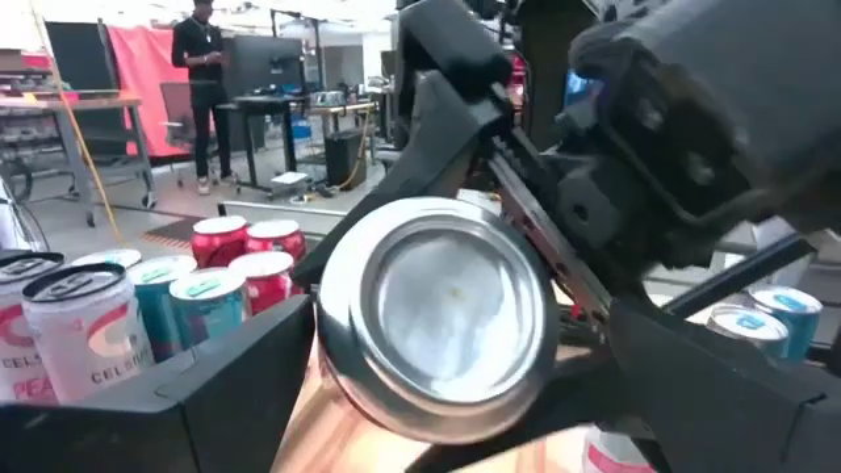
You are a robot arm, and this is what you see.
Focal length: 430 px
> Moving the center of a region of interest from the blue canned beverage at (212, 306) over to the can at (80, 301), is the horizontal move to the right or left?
left
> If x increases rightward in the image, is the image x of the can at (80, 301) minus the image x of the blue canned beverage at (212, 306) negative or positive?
negative
